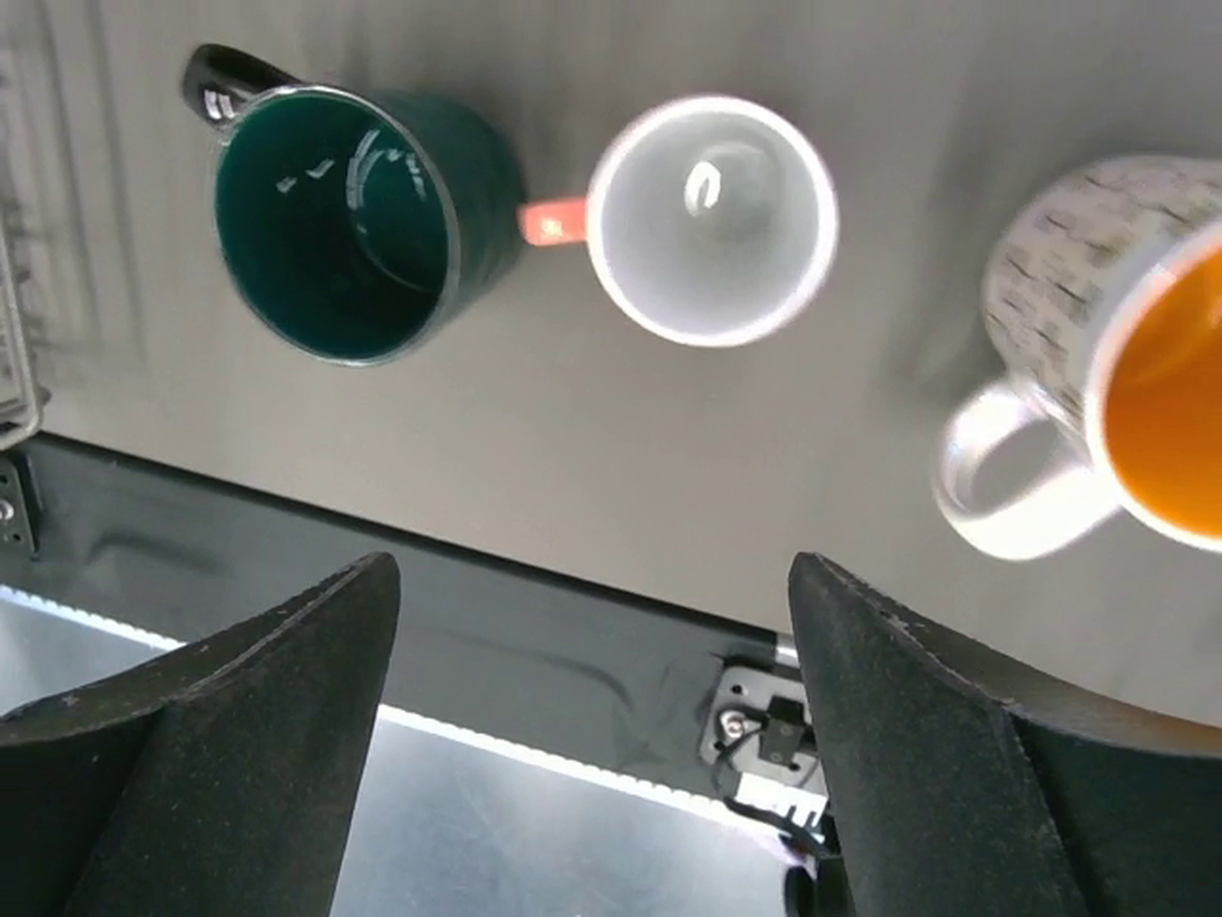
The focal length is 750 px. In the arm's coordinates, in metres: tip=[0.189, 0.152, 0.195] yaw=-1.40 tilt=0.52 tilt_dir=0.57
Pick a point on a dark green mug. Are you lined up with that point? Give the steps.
Dark green mug: pixel (367, 209)
Where the gripper would land: (693, 344)
Gap right in the picture ≈ -0.135 m
Gap up in the picture ≈ 0.052 m
Picture right, in the arm's axes = (cos(yaw), sin(yaw)) = (cos(-1.40), sin(-1.40)) = (0.170, -0.985)
Picture up, in the arm's axes = (-sin(yaw), cos(yaw)) = (0.985, 0.170)
Move = gap right × picture right + gap up × picture up = -0.135 × (0.170, -0.985) + 0.052 × (0.985, 0.170) = (0.028, 0.142) m
Goal = tip + move = (0.189, 0.152) + (0.028, 0.142) = (0.217, 0.294) m
Length of the move = √(0.028² + 0.142²) = 0.145 m
Lined up (within 0.02 m)? 0.145 ≥ 0.02, so no
